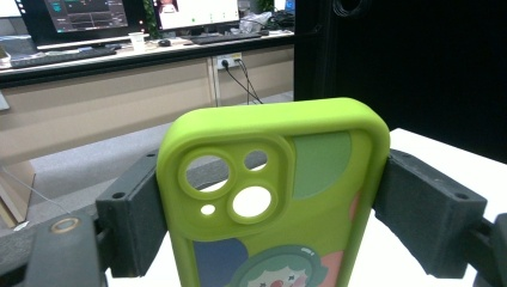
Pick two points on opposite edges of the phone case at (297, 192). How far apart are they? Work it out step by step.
True size ≈ 7.3 cm
Edges: (160, 192), (374, 192)
Apparent size = 374 - 160 = 214 px
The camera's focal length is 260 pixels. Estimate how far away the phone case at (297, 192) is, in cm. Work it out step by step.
Distance from the camera = focal length × true size / apparent size = 260 × 7.3 / 214 = 8.9 cm
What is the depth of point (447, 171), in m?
0.465
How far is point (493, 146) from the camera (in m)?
0.924
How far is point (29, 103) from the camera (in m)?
1.181
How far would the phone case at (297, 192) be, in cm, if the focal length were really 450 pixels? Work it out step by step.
Distance from the camera = focal length × true size / apparent size = 450 × 7.3 / 214 = 15.4 cm
